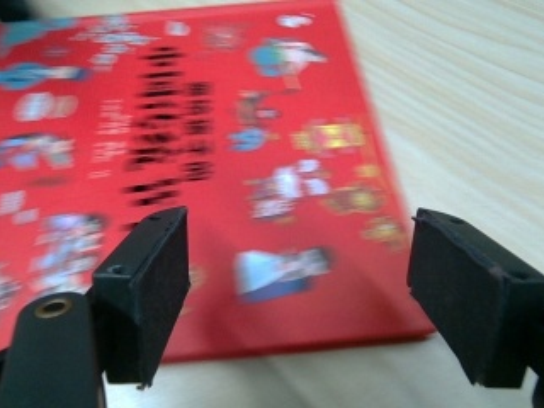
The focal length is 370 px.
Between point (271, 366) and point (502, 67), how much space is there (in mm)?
176

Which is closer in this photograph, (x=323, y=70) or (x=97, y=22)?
(x=323, y=70)

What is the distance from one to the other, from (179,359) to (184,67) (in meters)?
0.125

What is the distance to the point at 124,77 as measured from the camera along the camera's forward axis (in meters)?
0.166

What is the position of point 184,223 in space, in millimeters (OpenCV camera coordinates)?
(-20, 4, 84)

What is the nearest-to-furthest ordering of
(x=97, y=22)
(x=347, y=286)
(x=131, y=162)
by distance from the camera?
(x=347, y=286)
(x=131, y=162)
(x=97, y=22)

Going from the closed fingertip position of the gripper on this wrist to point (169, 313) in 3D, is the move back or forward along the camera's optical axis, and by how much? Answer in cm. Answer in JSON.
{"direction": "back", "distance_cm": 3.6}

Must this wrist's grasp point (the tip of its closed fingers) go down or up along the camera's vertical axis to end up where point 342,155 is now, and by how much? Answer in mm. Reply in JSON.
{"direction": "up", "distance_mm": 24}

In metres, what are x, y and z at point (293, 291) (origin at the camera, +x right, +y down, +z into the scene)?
(0.006, 0.024, 0.102)

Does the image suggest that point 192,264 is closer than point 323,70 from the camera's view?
Yes

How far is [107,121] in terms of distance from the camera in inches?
5.86

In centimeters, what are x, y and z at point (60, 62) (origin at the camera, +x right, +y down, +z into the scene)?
(-10.1, -6.8, 17.2)

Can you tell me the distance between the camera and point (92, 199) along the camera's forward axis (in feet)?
0.397

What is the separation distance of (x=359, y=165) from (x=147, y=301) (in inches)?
3.53

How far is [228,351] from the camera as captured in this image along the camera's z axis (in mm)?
101

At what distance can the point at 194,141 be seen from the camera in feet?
0.451

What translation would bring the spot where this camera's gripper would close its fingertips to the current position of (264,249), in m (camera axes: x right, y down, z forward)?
(-0.008, 0.007, -0.004)

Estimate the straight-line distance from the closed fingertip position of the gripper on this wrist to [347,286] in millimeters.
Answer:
24

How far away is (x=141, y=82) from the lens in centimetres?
16.4

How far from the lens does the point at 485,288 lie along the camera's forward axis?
0.066m

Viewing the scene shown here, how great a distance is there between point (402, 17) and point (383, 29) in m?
0.015

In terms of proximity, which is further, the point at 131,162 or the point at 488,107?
the point at 488,107

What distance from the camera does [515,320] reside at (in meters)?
0.063

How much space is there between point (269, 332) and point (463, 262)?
2.02 inches

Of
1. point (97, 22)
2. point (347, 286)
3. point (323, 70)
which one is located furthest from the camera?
point (97, 22)

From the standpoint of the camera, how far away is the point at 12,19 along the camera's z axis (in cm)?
18.9
